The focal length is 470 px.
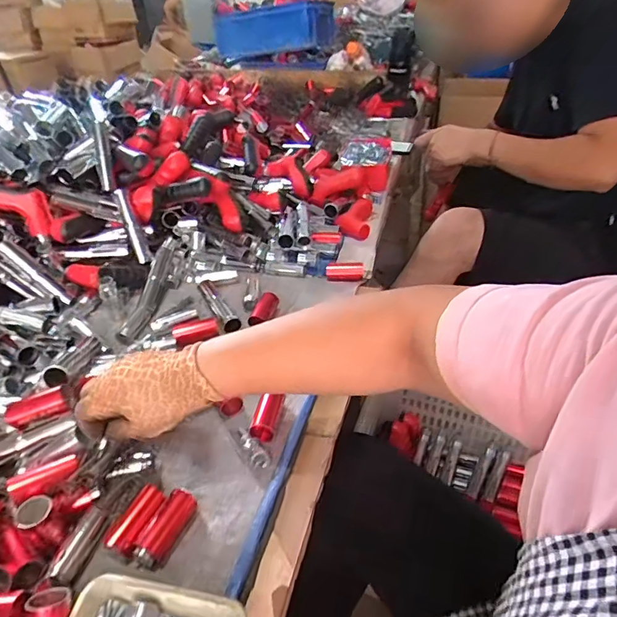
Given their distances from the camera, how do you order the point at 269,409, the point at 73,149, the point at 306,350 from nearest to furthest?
the point at 306,350, the point at 269,409, the point at 73,149

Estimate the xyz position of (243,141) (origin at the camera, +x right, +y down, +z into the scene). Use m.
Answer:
(-0.141, -0.363, 1.019)

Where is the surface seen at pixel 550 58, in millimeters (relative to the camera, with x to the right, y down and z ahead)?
(496, -512, 958)

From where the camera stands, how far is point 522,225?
1.026 metres

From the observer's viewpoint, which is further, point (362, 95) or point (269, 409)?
point (362, 95)

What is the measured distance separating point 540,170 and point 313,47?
1044 millimetres

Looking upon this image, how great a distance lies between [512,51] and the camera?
160.4 centimetres

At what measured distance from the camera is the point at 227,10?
160.5cm

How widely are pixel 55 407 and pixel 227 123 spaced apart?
77.6 centimetres

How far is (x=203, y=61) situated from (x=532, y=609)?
2144mm

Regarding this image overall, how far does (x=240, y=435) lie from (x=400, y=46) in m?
1.431

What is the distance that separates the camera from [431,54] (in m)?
1.640

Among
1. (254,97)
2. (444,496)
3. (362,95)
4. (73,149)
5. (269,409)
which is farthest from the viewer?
(362,95)

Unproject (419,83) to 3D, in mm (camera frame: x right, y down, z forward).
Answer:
(453, -918, 1912)

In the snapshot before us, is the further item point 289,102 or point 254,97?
point 289,102

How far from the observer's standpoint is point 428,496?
62.7 cm

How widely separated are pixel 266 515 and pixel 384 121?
1281 millimetres

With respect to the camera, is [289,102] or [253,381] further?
[289,102]

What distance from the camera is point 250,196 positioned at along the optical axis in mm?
964

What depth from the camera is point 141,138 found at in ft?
2.790

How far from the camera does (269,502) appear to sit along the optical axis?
0.468 metres

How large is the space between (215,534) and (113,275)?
457mm

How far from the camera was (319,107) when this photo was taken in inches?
60.57
